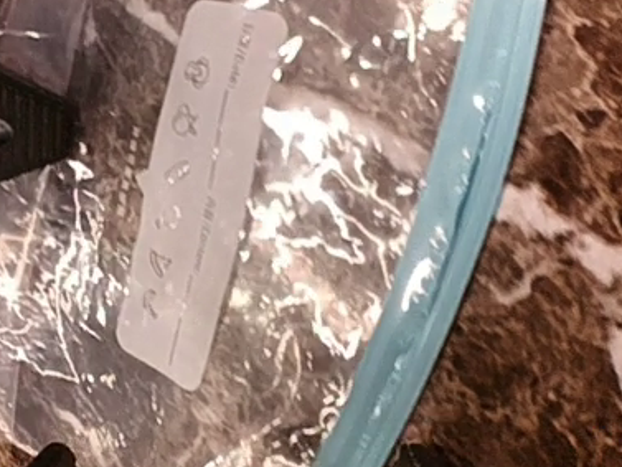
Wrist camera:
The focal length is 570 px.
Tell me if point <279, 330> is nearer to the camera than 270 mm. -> yes
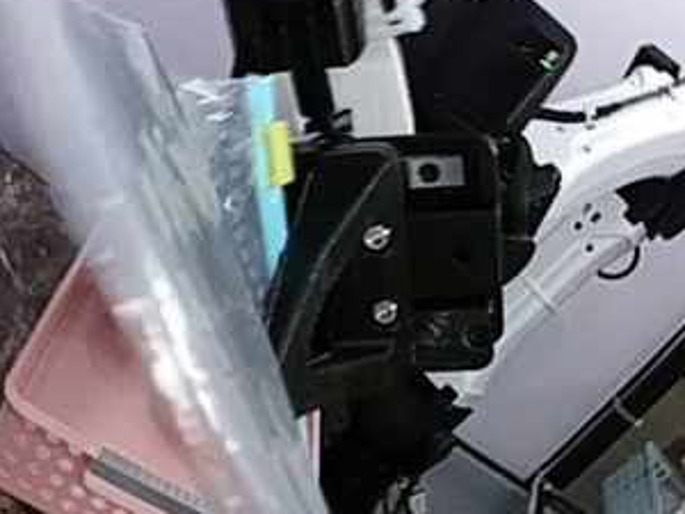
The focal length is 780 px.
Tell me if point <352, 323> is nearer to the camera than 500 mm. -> yes
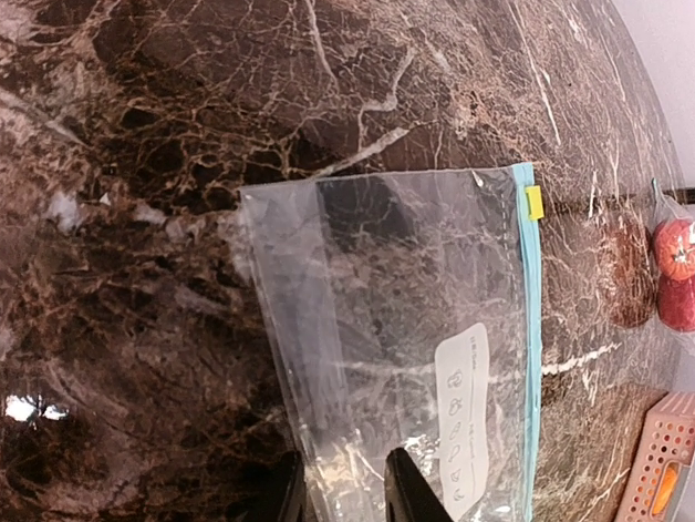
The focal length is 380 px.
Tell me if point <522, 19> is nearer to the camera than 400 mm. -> yes
